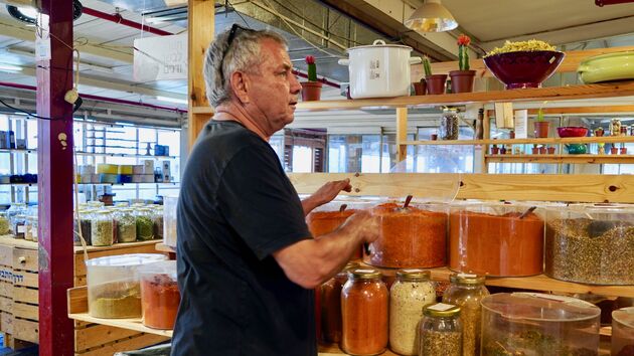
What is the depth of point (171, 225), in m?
2.03
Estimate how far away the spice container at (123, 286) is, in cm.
193.6
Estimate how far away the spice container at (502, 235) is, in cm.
144.1
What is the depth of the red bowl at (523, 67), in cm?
148.7
